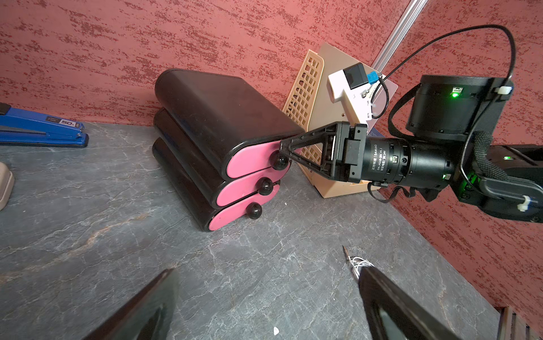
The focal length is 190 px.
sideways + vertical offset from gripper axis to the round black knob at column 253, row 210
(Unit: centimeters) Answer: The gripper should go 3.0 cm left and 14.0 cm down.
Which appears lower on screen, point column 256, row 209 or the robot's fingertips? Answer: In the shot, the robot's fingertips appear lower than point column 256, row 209.
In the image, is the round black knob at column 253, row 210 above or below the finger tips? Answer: The round black knob at column 253, row 210 appears above the finger tips in the image.
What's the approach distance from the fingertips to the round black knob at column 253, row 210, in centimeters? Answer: Looks like 22.4 cm.
